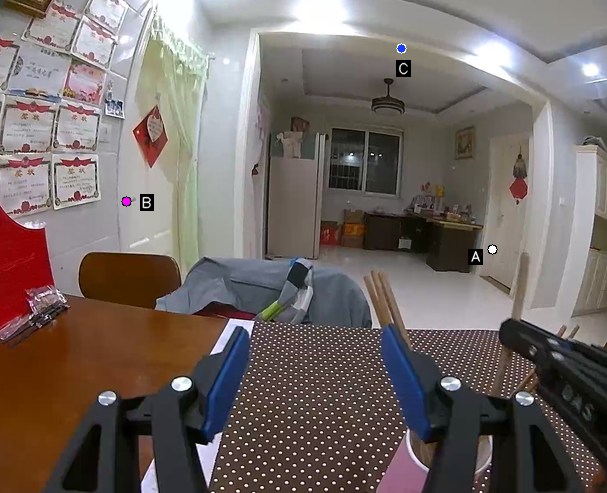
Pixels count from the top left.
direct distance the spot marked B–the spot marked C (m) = 2.44
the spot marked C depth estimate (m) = 1.80
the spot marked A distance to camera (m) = 3.04
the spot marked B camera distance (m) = 1.27
